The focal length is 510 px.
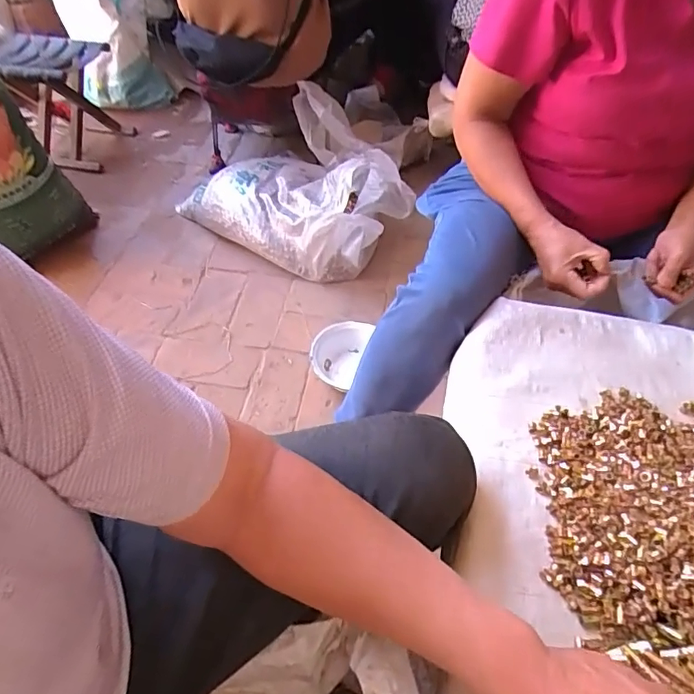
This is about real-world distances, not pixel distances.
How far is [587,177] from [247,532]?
70.3 cm

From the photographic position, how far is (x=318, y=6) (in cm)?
110.2

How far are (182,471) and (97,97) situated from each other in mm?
1746

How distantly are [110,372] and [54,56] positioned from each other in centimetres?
155.8

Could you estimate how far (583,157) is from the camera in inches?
29.30

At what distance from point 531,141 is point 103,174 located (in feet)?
4.171

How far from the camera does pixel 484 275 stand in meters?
0.639

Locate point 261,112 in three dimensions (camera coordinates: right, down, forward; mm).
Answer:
(-231, -633, 1371)

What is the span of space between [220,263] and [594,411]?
956 mm

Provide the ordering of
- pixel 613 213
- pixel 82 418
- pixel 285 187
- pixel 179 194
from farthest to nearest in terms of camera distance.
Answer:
1. pixel 179 194
2. pixel 285 187
3. pixel 613 213
4. pixel 82 418

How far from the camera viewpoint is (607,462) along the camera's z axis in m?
0.523

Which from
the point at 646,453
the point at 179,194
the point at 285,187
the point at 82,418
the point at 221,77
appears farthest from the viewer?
the point at 179,194

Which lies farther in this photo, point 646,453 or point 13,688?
point 646,453

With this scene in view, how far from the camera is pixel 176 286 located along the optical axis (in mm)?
1242

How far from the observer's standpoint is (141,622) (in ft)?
1.388

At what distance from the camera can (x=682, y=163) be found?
758 millimetres

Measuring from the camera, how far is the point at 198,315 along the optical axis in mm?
1186

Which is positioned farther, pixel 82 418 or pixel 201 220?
pixel 201 220

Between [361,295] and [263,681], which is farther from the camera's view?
[361,295]

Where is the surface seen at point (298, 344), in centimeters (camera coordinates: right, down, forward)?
(-10.7, -0.5, 112.4)

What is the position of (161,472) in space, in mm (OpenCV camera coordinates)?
(-109, 74, 299)

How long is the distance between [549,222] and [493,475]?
0.372m

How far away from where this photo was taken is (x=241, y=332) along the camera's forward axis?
3.789 ft
